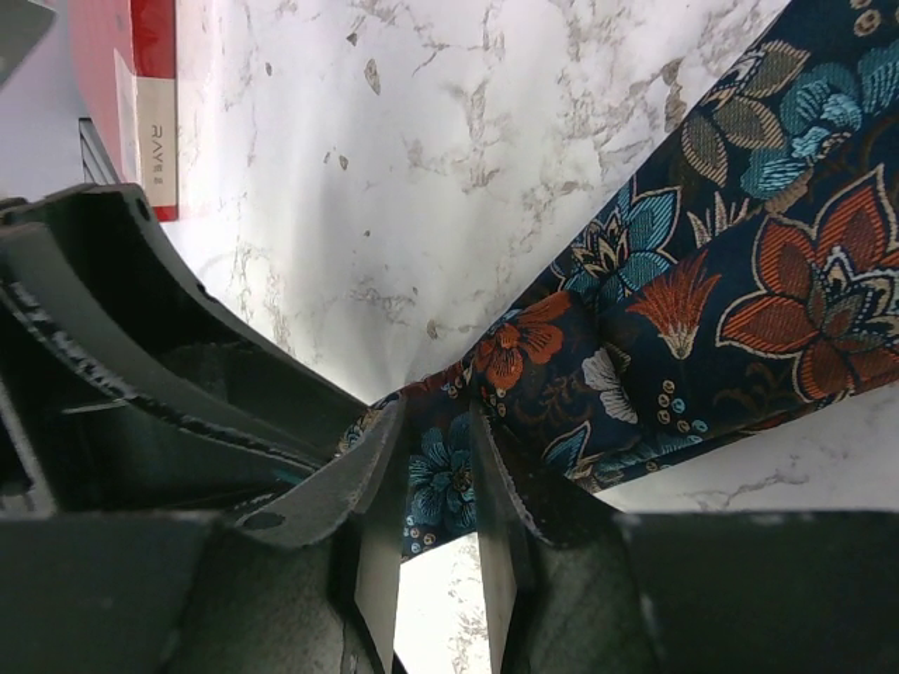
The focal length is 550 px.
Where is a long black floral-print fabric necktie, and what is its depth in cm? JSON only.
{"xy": [722, 302], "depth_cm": 9.6}
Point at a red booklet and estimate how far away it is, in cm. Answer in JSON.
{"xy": [122, 38], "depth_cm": 29.5}
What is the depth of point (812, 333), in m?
0.086
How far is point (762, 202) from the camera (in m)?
0.093
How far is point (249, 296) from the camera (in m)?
0.296
